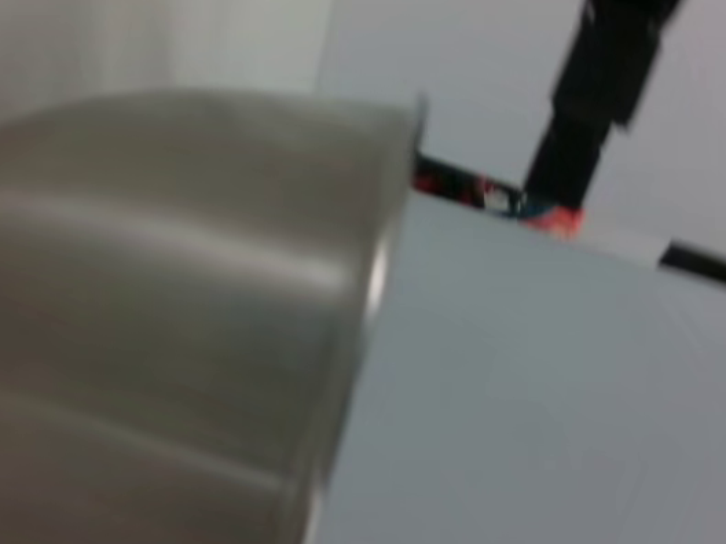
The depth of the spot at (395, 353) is 24.9 in.
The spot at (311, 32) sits 26.5 in from the camera.
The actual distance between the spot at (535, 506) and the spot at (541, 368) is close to 5.0 in.
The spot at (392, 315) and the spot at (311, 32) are 9.4 in apart.
